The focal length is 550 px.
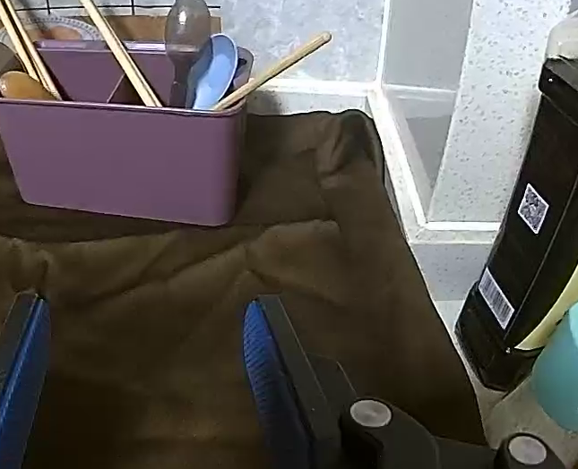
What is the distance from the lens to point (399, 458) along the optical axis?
2.88 inches

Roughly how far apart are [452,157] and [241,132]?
144 millimetres

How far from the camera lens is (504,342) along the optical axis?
1.005 ft

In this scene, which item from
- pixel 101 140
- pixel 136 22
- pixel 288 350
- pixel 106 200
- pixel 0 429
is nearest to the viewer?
pixel 0 429

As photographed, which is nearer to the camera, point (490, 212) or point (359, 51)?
point (490, 212)

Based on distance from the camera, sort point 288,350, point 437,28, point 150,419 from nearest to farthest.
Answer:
point 288,350, point 150,419, point 437,28

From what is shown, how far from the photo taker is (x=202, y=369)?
315mm

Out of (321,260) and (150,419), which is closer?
(150,419)

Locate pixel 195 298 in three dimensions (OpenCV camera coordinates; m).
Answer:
(-0.059, 0.042, 0.354)

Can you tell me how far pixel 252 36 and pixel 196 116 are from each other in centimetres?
16.5

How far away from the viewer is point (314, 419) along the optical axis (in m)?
0.084

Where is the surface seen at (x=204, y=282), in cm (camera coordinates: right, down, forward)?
(-5.5, 3.2, 36.3)

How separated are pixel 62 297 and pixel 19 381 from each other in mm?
278

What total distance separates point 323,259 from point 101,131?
17.6 centimetres

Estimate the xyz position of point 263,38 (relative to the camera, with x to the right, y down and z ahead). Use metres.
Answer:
(-0.018, -0.173, 0.470)

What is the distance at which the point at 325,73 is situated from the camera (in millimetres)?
495

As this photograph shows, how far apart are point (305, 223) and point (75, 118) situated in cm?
18.0

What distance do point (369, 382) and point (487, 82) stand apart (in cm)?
18.1

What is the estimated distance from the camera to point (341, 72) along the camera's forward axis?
495 mm

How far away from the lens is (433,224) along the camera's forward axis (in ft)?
1.179

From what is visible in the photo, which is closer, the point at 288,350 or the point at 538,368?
the point at 288,350

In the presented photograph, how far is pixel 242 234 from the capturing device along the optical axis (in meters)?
0.398

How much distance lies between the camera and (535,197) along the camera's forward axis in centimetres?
26.4
